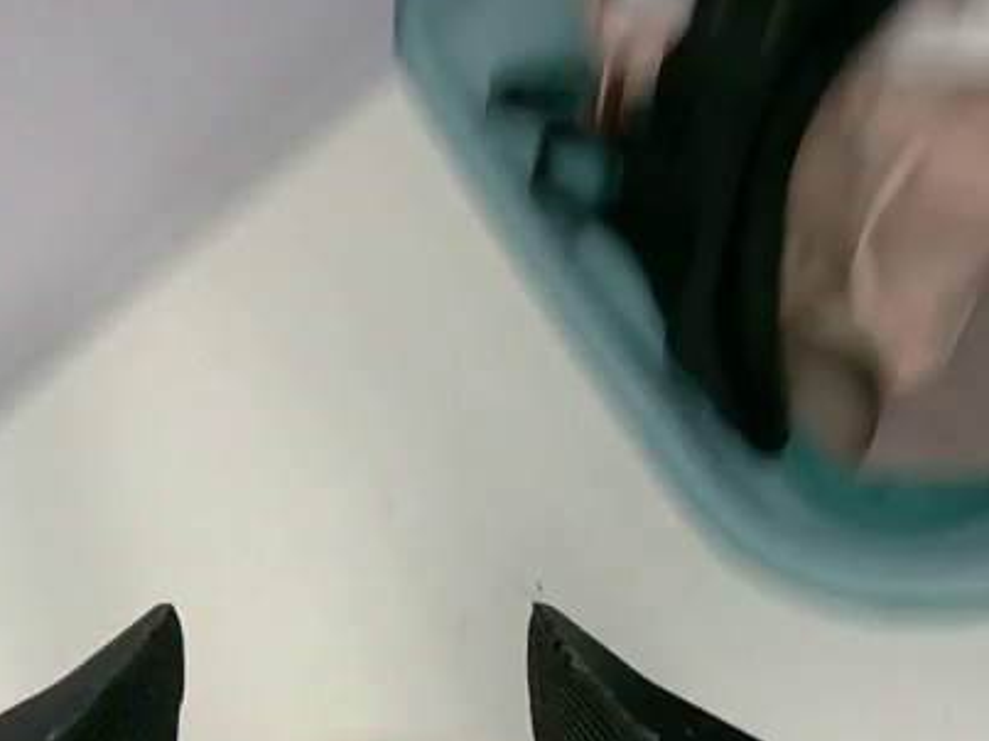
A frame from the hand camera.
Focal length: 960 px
Stitching this image onto the left end of a panorama, would the teal bin located at (x=909, y=563) sit nearer the stitch line than the far edge? -> Yes
From the camera's view, which way, left or right, would the gripper need to slide to meet the black bra located at (x=737, y=168)? -> Right
